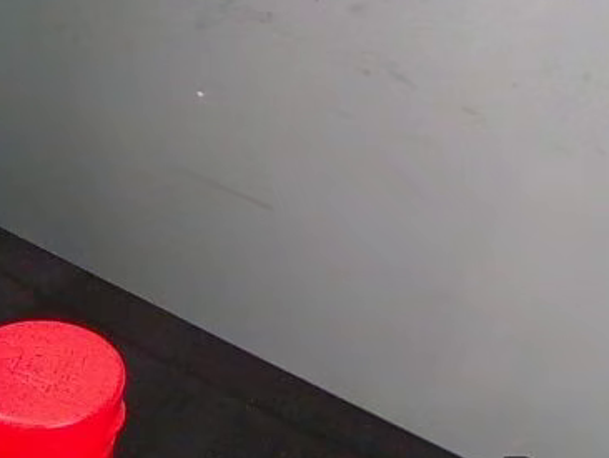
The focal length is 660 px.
The spot at <308, 222> has a depth from the camera of 697 millimetres.
Comparing the spot at <393, 119> and the spot at <120, 283>, the smaller distance from the camera belongs to the spot at <393, 119>.
The spot at <546, 282> sits 629 millimetres from the camera.
Seen from the camera, the spot at <155, 194> lies at a depth of 751 millimetres.
Straight-line distance, the spot at <155, 194> to the spot at <393, 119>: 290 millimetres.
